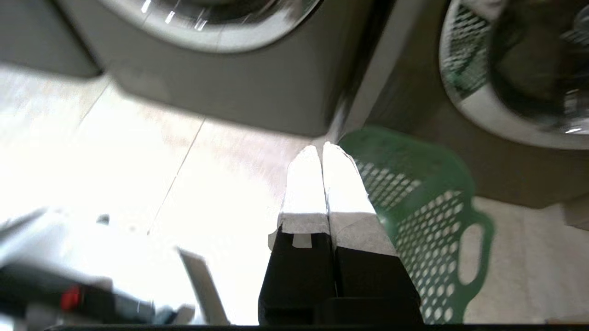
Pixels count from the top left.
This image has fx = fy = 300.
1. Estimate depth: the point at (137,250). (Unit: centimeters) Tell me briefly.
The point at (137,250) appears at a camera distance of 50.4 centimeters.
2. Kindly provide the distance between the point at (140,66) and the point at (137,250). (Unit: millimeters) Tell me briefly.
The distance from the point at (140,66) to the point at (137,250) is 510 millimeters.
